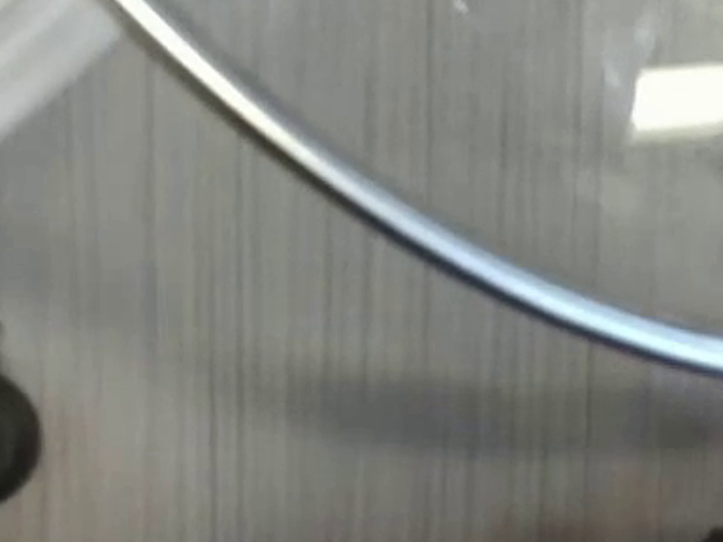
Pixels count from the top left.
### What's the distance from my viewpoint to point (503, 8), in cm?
20 centimetres

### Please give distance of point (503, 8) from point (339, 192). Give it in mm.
81 millimetres

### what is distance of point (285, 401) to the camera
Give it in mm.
207 millimetres

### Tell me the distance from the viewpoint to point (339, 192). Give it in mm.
131 millimetres

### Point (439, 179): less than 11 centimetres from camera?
No

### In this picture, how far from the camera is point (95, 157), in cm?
21 centimetres

